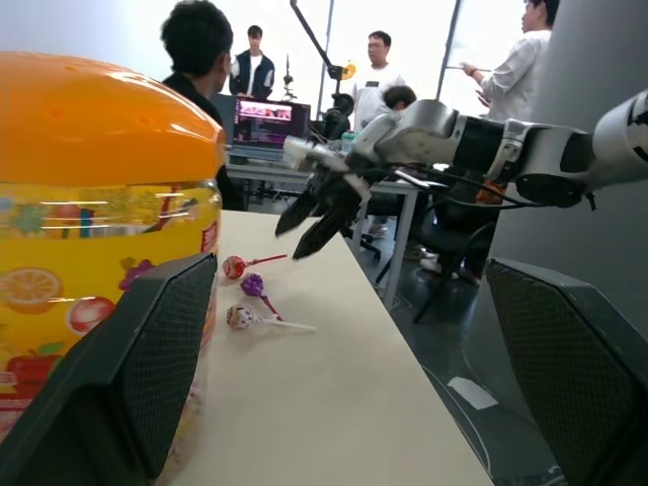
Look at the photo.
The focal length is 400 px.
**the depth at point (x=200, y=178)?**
178 mm

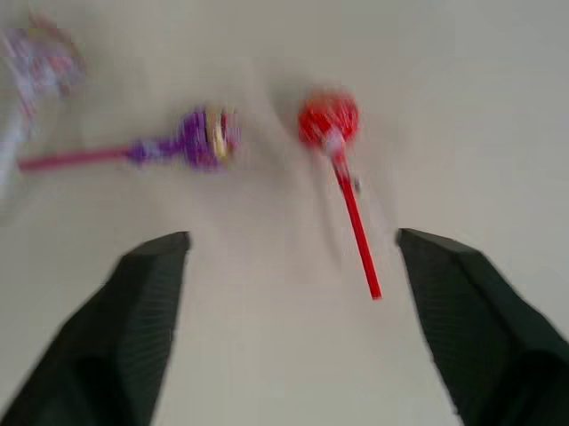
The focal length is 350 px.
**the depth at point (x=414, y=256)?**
93 mm

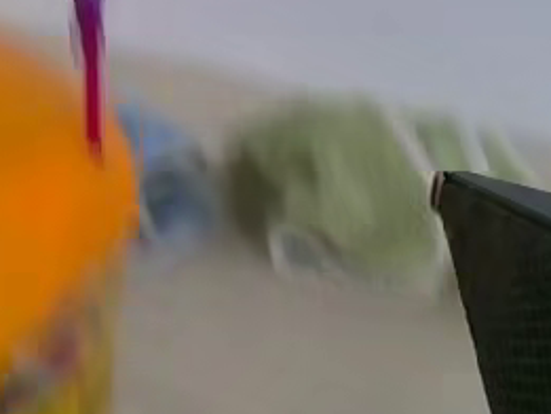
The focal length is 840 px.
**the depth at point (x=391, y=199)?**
442 mm

